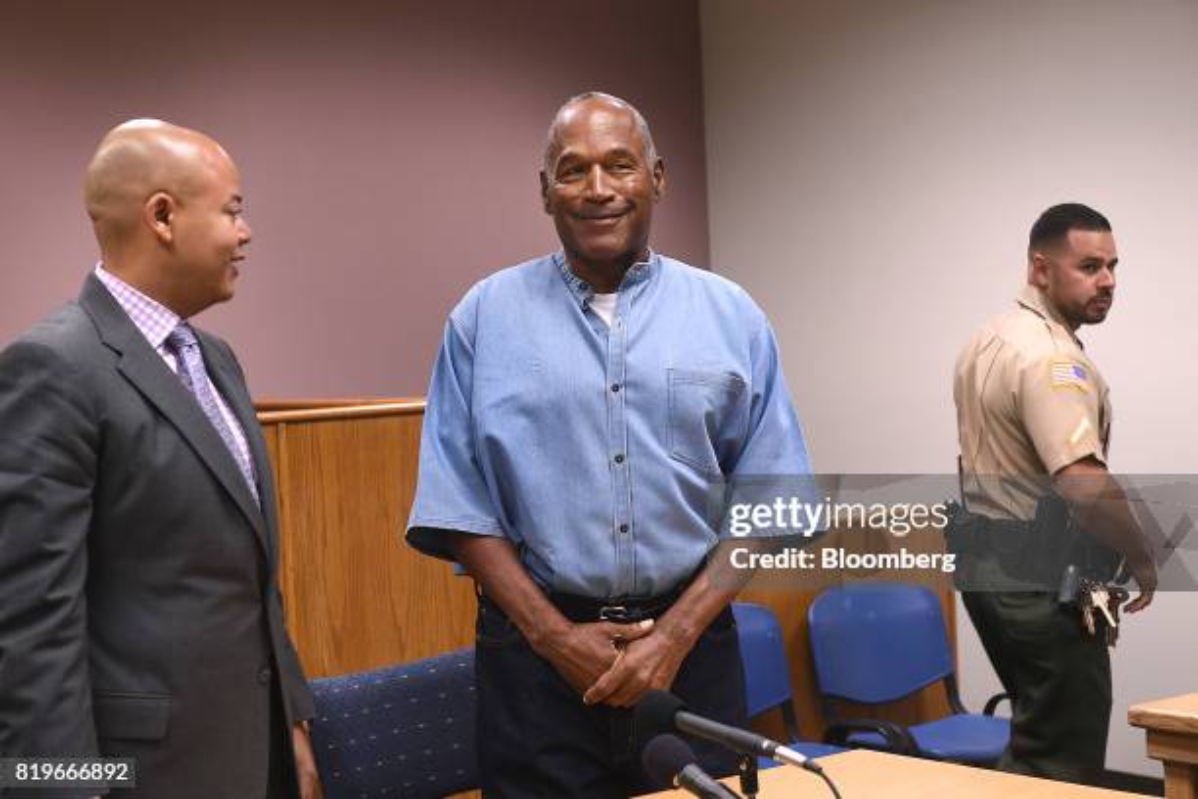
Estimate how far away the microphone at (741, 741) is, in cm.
164.4
